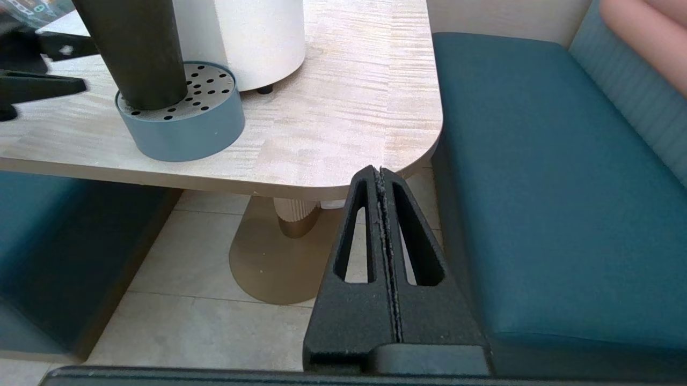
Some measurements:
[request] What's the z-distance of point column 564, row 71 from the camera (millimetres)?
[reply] It's about 1117 mm away.
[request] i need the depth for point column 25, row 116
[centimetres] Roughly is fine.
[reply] The depth is 43 cm.
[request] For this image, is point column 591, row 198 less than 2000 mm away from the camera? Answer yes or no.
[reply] Yes
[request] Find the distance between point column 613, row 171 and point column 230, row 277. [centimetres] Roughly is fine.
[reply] approx 106 cm
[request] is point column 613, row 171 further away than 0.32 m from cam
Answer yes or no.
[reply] Yes
